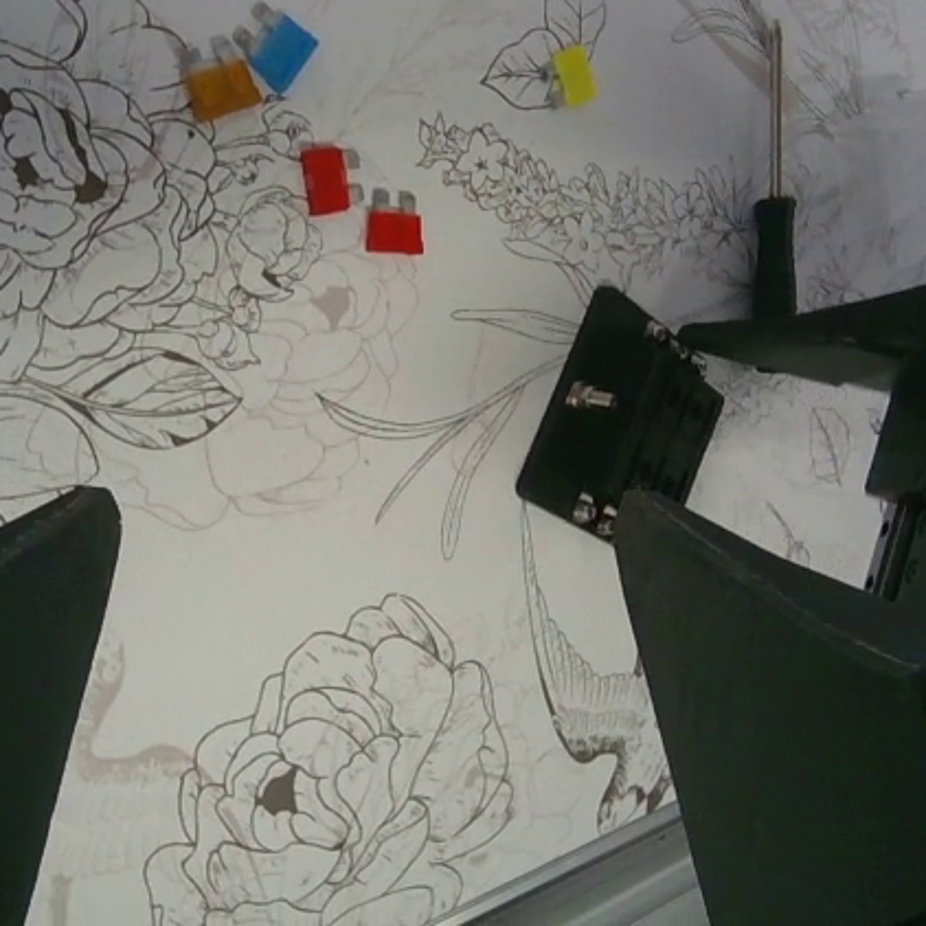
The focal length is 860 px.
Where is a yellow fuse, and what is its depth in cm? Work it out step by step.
Location: (576, 91)
Opposite edges: (572, 47), (577, 106)
Size in the image = √((577 − 572)² + (106 − 47)²) = 59 px
Physical size ≈ 2.0 cm
Distance from the camera = focal length × physical size / size in the image = 860 × 2.0 / 59 = 29.2 cm
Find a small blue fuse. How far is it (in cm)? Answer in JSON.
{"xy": [281, 47], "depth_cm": 23.9}
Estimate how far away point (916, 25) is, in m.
0.418
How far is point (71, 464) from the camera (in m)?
0.224
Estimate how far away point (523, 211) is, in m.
0.296
